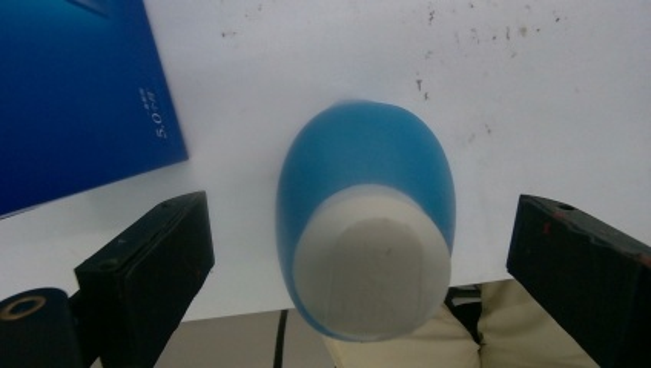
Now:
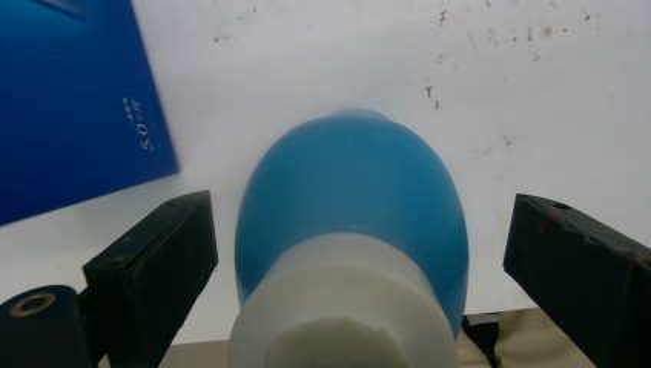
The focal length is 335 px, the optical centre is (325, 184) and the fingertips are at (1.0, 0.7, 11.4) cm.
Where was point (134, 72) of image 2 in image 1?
[147, 65]
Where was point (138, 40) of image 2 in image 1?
[150, 35]
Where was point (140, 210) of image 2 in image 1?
[151, 196]
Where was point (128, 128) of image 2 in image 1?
[144, 117]
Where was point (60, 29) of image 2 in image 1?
[89, 27]
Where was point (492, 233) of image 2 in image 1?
[474, 213]
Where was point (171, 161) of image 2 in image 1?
[181, 149]
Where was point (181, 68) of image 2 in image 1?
[191, 61]
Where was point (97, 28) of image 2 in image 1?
[117, 24]
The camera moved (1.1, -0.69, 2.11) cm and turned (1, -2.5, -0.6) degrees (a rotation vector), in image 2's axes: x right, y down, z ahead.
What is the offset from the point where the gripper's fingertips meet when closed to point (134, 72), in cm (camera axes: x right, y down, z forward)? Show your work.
Same point in image 1: (147, 65)
Lens distortion: small
Corrected for the turn = (147, 65) rotated by (-1, 2.5, 0.6) degrees = (167, 72)
Disparity in x = 167 − 134 = 33 px
Pixels from centre = 167 − 325 = -158 px
Depth = (focal length × move right − pixels from centre × move ahead) / disparity = (335 × 1.1 − (-158) × 2.11) / 33 = (368.5 − (-333.38)) / 33 = 701.88 / 33 = 21.3 cm
Right of the camera ≈ -12.3 cm
Down from the camera ≈ -7.2 cm
From the fingertips = (right, down, depth) − fingertips = (-12.3, -7.2, 21.3) − (1.0, 0.7, 11.4) = (-13.3, -7.9, 9.9) cm
Between the fingers? no
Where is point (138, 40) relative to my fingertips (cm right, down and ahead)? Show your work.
Same point in image 1: (150, 35)
Lens distortion: small
Corrected for the turn = (150, 35) rotated by (-1, 2.5, 0.6) degrees = (171, 43)
Disparity in x = 171 − 138 = 33 px
Pixels from centre = 171 − 325 = -154 px
Depth = (focal length × move right − pixels from centre × move ahead) / disparity = (335 × 1.1 − (-154) × 2.11) / 33 = (368.5 − (-324.94)) / 33 = 693.44 / 33 = 21.0 cm
Right of the camera ≈ -11.9 cm
Down from the camera ≈ -9.2 cm
From the fingertips = (right, down, depth) − fingertips = (-11.9, -9.2, 21.0) − (1.0, 0.7, 11.4) = (-12.9, -9.9, 9.6) cm
Between the fingers? no
